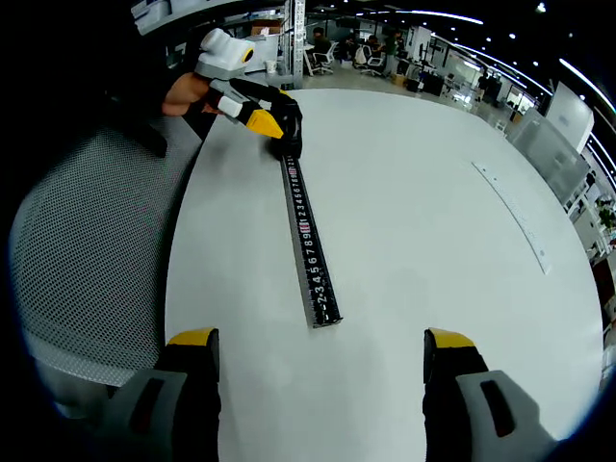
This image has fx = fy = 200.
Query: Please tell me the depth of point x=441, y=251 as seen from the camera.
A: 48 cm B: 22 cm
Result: B
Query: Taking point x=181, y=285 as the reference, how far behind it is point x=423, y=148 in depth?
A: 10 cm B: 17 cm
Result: B
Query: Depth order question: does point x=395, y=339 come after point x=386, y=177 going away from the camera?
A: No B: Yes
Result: A
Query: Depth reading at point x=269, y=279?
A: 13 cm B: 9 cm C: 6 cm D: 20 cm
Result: D
